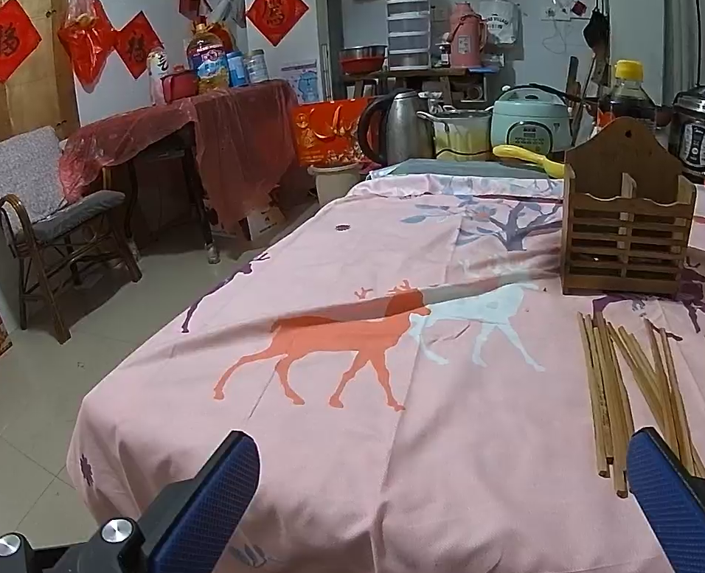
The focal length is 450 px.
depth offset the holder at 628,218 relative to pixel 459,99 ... -1.831 m
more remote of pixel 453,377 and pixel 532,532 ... Pixel 453,377
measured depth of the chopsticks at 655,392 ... 0.306 m
